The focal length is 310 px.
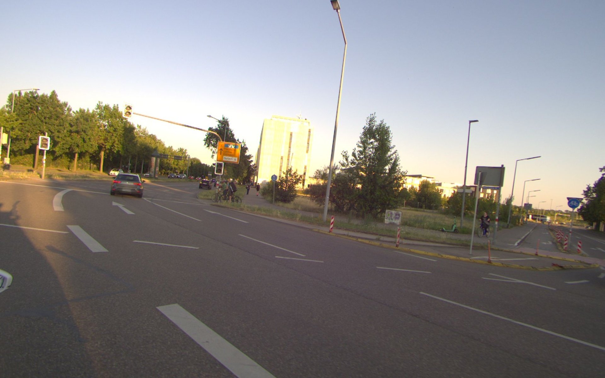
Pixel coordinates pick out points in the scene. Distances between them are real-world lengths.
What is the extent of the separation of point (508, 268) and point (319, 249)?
6.37m

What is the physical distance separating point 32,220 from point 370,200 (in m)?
19.8

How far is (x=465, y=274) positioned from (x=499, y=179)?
12.6 meters

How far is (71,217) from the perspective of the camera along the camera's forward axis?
29.6 feet

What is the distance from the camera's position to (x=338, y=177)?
82.2ft

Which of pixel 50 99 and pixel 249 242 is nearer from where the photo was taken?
pixel 249 242

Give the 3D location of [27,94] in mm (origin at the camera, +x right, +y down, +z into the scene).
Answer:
(-37421, -13466, 42121)

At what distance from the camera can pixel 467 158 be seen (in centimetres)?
2359

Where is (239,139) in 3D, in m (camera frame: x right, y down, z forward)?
(-9.83, -8.49, 47.22)

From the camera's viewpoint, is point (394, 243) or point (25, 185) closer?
point (394, 243)

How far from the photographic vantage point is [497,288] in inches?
279

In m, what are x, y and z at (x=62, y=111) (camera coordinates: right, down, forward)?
(-34.62, -11.87, 44.61)

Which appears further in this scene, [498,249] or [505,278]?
[498,249]

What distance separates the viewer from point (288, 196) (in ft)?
101

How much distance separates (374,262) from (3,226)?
28.2 feet

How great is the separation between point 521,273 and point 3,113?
51.9m

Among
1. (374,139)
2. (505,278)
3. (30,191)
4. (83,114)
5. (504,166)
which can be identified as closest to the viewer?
(505,278)

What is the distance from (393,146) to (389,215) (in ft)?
15.9

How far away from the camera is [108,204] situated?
13898mm

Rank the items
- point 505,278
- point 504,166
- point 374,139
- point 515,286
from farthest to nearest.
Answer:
point 374,139
point 504,166
point 505,278
point 515,286

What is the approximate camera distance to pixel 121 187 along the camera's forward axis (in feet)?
59.9

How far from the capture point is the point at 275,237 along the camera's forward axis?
1041 cm

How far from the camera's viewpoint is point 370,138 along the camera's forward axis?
23.5m
